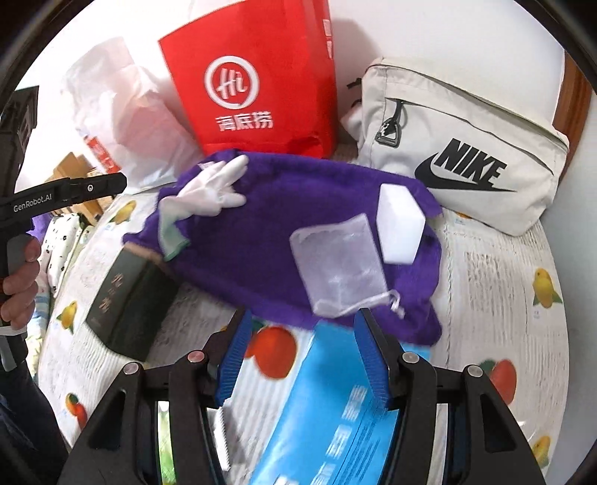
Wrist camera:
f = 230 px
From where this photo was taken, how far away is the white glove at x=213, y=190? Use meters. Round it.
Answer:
0.28 m
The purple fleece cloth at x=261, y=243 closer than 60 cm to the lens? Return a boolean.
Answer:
true
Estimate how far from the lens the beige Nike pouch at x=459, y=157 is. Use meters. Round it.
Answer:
0.21 m
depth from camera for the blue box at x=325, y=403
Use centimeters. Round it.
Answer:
12 cm
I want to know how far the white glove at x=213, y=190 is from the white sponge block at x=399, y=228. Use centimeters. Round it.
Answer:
23 cm
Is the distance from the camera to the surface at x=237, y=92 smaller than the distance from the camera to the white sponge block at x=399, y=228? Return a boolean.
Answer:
false
